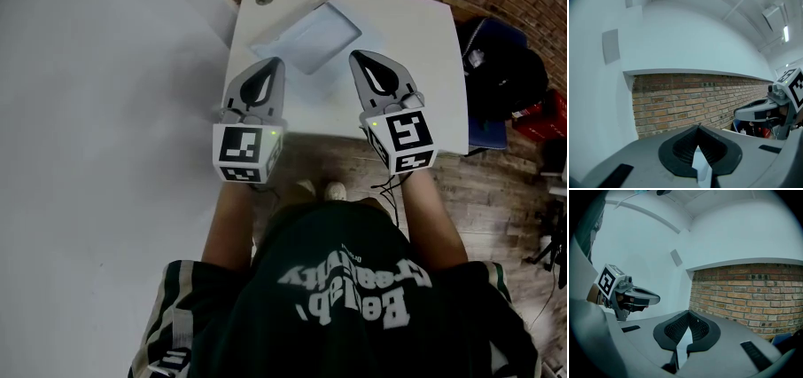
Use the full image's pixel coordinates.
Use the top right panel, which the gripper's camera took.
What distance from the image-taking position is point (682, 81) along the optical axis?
0.690 meters

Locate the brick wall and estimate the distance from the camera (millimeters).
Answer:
(681, 102), 650 millimeters

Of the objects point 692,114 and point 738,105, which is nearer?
point 692,114

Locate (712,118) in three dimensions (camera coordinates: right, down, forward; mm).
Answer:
(282, 271, 697)

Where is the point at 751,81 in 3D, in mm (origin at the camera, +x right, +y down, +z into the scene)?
(1383, -259, 1087)

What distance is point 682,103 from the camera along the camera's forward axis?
65.0cm

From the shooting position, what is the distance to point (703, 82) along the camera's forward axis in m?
0.754

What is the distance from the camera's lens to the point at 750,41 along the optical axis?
144.1 cm

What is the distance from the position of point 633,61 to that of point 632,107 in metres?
0.379

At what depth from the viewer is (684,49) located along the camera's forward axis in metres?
0.579

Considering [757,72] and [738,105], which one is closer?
[738,105]

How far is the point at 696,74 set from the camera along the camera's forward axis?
0.746 m

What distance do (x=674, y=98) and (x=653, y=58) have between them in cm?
38.3

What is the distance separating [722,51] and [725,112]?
80.1cm

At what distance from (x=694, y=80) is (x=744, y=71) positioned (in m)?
0.838

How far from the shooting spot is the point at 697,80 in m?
0.738

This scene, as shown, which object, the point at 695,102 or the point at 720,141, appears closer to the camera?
the point at 720,141

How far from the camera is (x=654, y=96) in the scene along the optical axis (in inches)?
23.55
